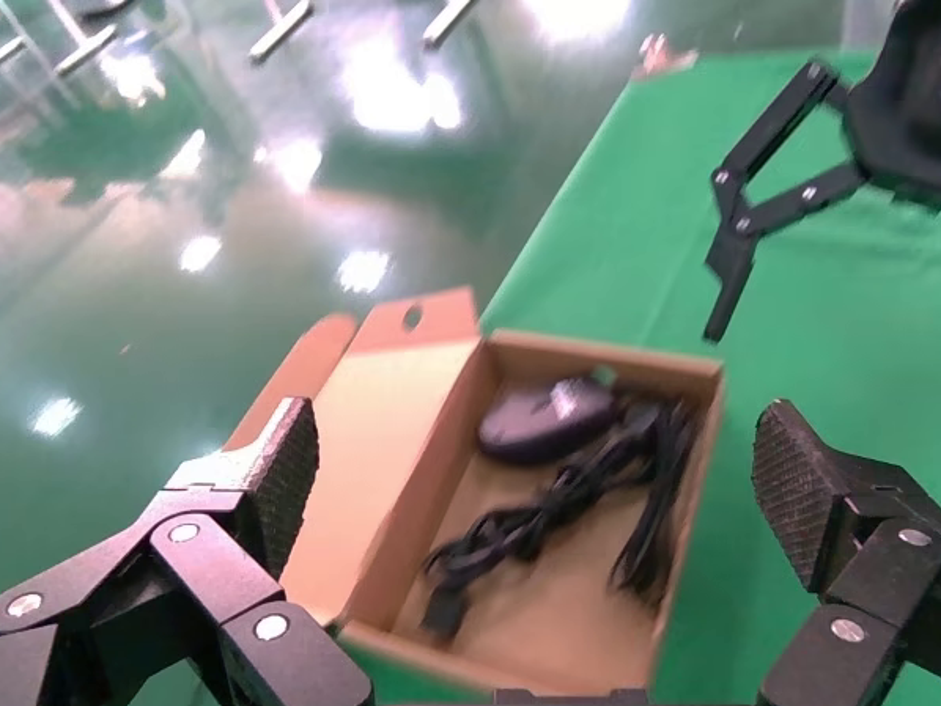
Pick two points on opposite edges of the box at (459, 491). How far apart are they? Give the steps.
Actual size ≈ 25.4 cm
Edge pixels: (409, 664), (507, 331)
Apparent size = sqrt((507 - 409)^2 + (664 - 331)^2) = 347 px
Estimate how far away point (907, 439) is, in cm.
45.7
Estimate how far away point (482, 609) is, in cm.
46.0
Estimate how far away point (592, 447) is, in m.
0.510
